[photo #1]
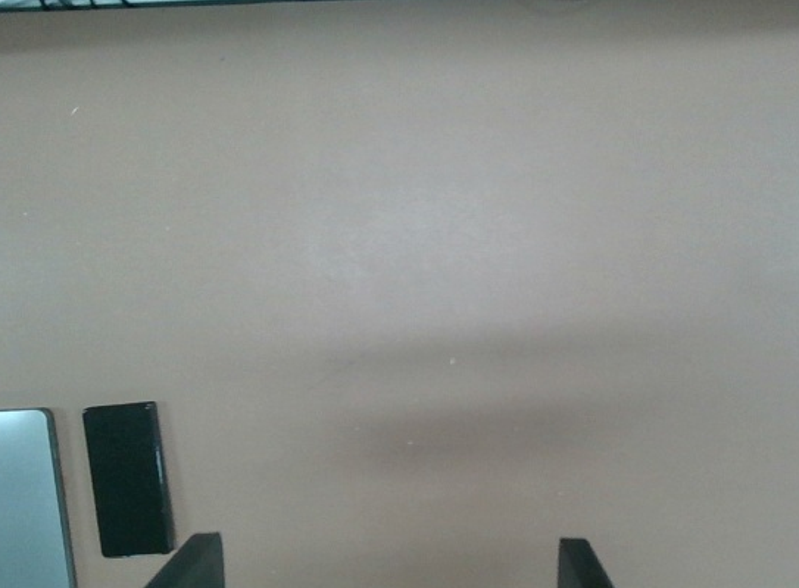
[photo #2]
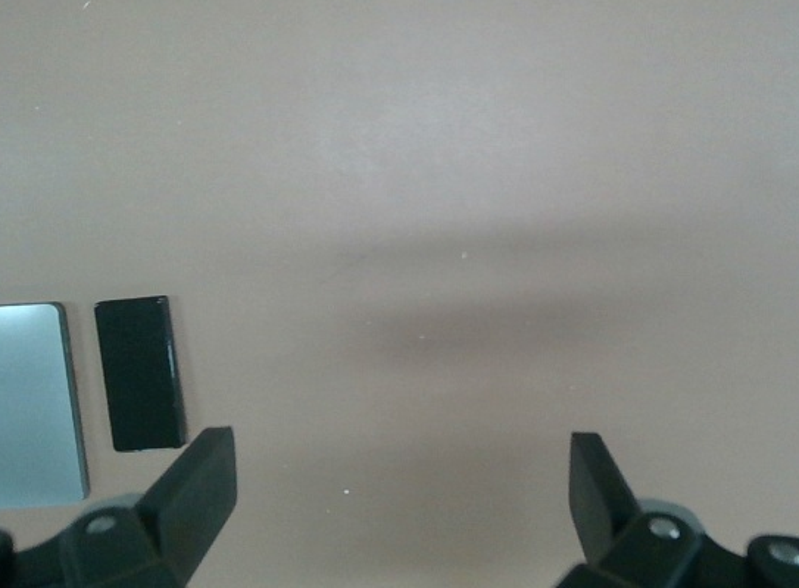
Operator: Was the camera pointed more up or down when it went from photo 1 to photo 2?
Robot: down
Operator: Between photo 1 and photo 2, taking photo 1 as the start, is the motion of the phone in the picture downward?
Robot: no
